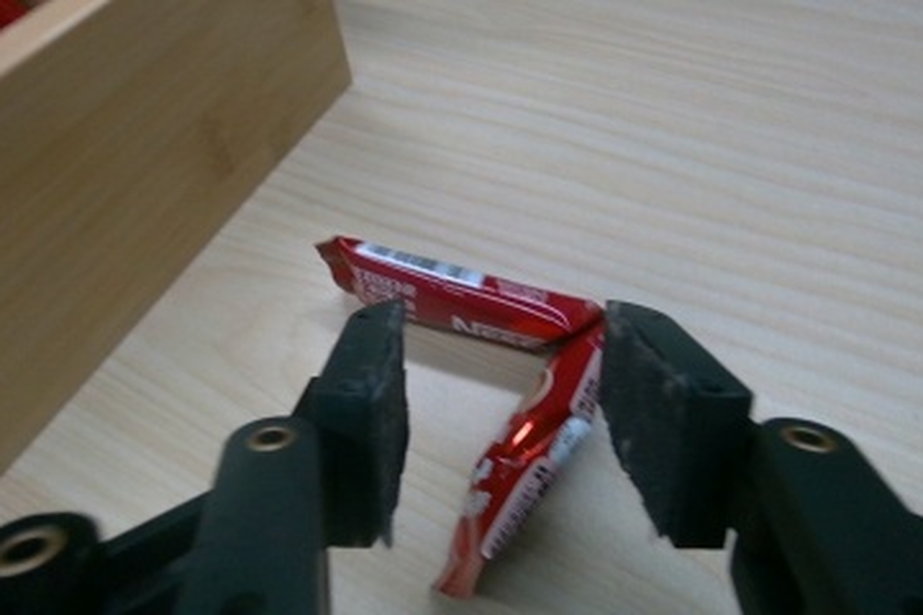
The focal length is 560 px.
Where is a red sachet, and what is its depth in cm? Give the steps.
Location: (478, 303)
Endpoints: (329, 265), (577, 330)
Apparent size = sqrt((577 - 329)^2 + (330 - 265)^2) = 256 px
Physical size: about 6.8 cm
Depth = focal length * physical size / apparent size = 560 * 6.8 / 256 = 14.9 cm
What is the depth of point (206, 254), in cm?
18.0
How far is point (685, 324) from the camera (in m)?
0.16
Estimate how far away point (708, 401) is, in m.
0.07
